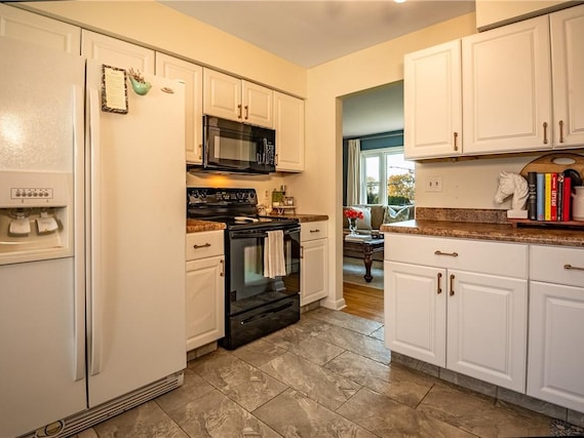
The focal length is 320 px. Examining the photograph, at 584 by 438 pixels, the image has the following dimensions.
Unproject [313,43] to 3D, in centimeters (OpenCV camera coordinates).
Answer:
(18, -151, 277)

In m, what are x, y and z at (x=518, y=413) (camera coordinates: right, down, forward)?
(1.13, 0.97, 1.66)

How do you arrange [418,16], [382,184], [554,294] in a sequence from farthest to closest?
[382,184], [418,16], [554,294]

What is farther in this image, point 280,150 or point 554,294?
point 280,150

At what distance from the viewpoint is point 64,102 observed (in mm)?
1334

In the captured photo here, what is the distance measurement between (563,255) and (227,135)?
7.33ft

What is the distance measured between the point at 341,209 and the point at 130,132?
6.95 ft

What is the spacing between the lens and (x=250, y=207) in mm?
3020

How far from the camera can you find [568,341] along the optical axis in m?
1.53

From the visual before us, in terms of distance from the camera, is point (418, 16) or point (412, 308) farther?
point (418, 16)

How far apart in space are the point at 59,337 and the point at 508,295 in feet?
6.98

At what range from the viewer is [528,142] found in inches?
74.4

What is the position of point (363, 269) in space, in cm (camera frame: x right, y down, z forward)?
(108, 76, 493)

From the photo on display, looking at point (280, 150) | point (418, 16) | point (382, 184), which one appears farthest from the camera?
point (382, 184)

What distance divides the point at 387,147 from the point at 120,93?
19.1 feet

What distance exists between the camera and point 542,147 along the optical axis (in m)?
1.86

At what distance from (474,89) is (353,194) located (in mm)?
4914

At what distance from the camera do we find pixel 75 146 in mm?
1351

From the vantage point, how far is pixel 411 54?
89.0 inches

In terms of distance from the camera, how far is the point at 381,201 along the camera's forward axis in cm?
671

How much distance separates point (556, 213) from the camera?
1860 mm

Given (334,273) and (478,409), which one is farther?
(334,273)

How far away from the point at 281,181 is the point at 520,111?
2.15 metres
